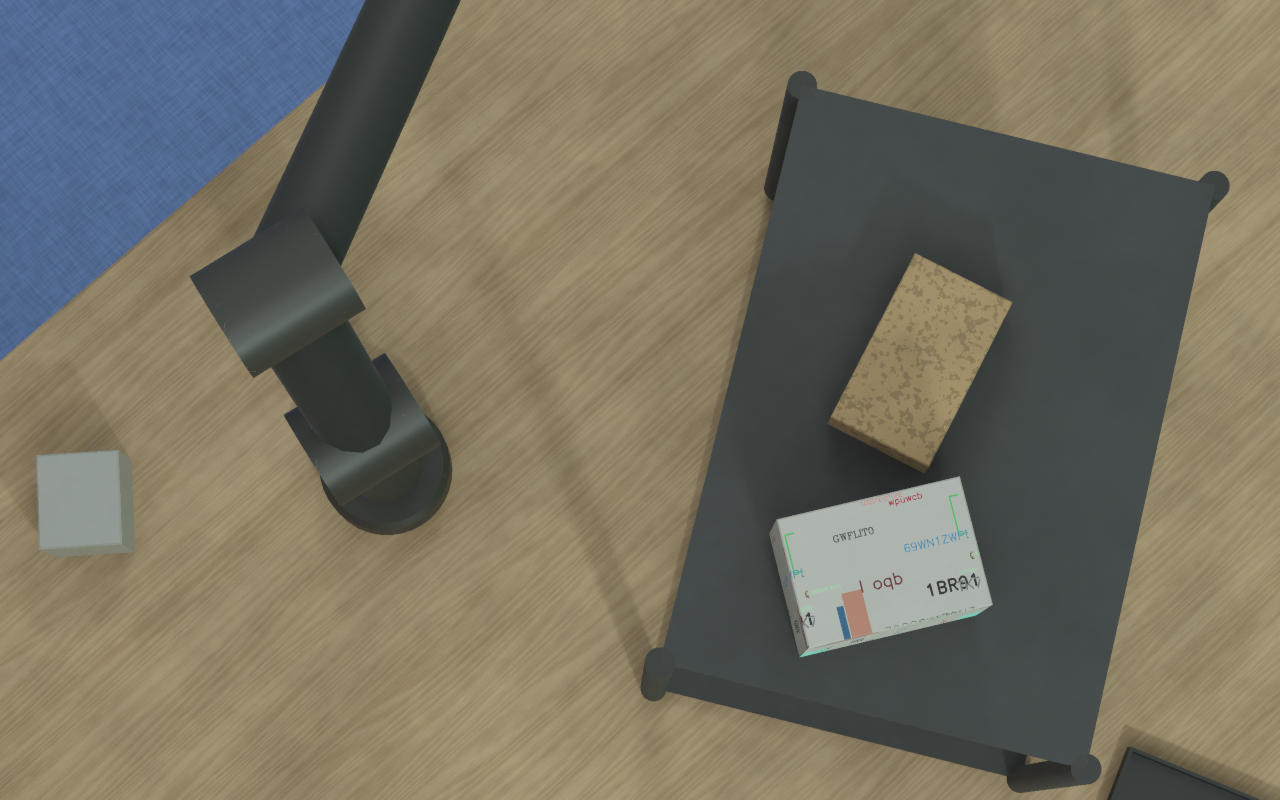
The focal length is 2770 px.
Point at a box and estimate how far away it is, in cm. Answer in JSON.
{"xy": [880, 566], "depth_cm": 147.5}
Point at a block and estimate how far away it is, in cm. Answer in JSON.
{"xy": [85, 503], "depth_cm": 175.4}
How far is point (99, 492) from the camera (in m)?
1.75
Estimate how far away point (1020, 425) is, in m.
1.56
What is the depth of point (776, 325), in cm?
156.9
